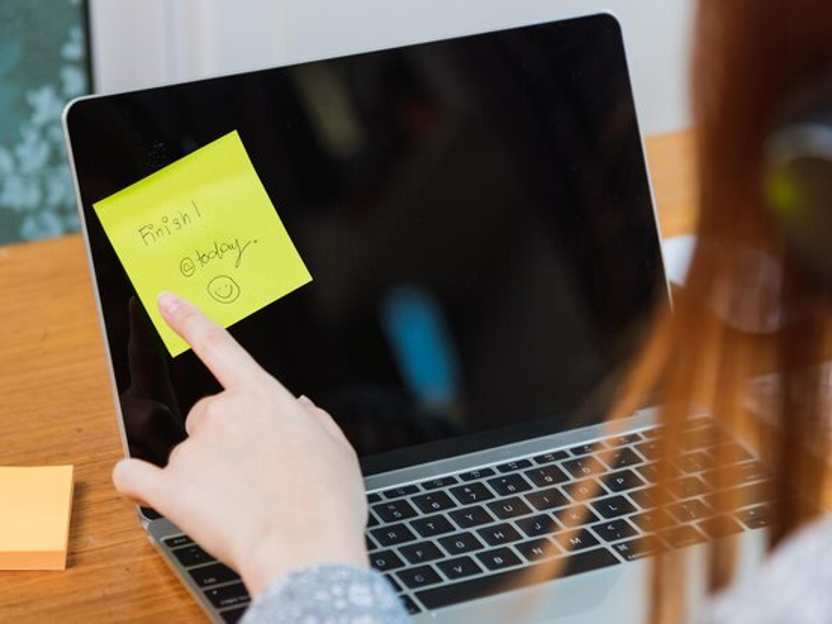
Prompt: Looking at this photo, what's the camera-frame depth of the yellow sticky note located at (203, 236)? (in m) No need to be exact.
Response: 0.96 meters

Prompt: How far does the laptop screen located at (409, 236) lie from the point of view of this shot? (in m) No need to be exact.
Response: 1.02 meters

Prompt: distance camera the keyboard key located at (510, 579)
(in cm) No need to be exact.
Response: 91 centimeters

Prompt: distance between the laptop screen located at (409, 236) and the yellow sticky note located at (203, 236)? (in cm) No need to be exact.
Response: 11 centimeters

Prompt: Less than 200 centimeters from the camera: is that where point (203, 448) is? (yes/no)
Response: yes

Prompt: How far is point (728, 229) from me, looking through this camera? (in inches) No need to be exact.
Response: 29 inches

